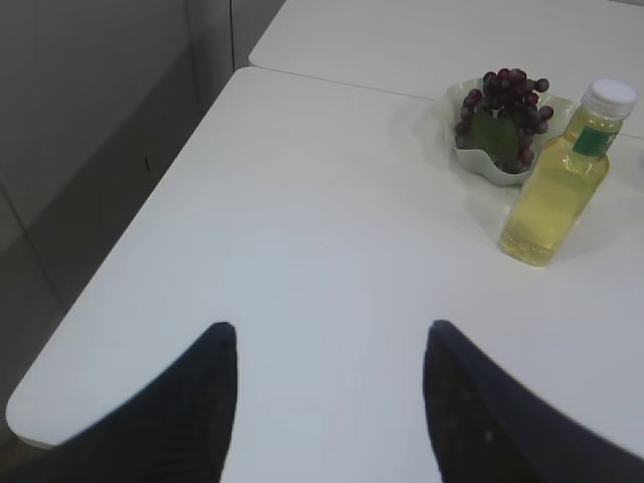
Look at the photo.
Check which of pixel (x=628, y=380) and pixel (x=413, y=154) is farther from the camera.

pixel (x=413, y=154)

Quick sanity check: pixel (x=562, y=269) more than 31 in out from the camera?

No

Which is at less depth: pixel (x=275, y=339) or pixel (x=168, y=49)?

pixel (x=275, y=339)

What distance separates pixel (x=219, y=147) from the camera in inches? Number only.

25.5

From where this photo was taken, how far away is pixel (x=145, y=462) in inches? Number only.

2.6

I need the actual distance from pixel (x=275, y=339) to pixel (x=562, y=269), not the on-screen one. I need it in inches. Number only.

12.6

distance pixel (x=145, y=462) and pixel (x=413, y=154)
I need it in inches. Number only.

24.7

